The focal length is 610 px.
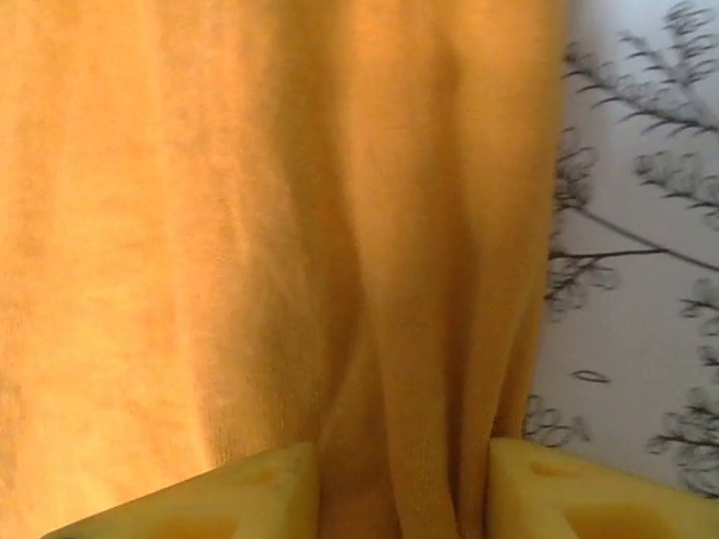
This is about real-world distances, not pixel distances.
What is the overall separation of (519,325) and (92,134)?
0.275ft

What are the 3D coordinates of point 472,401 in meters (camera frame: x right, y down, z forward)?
(0.016, 0.019, 0.087)

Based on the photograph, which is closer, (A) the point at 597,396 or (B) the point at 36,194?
(A) the point at 597,396

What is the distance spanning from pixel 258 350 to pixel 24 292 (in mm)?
55

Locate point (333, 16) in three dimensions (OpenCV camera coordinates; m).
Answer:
(-0.004, -0.039, 0.092)

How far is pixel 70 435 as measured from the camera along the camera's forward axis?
12.0 cm

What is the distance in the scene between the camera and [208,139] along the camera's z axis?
100 millimetres

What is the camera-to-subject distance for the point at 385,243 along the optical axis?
89 millimetres

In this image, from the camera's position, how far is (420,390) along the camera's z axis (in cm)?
8.8

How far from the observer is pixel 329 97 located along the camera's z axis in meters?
0.093

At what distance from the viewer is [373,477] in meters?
0.093

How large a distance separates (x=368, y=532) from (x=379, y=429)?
0.016 metres

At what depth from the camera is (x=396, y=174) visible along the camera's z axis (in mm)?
88

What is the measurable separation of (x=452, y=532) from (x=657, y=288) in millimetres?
45

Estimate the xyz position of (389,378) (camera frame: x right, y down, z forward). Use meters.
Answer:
(0.004, 0.016, 0.089)

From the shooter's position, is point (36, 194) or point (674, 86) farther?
point (36, 194)

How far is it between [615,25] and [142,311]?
0.092m

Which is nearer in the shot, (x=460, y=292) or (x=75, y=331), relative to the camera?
(x=460, y=292)

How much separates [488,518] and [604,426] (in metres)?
0.023

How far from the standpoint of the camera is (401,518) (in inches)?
3.51

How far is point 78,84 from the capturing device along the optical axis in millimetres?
113
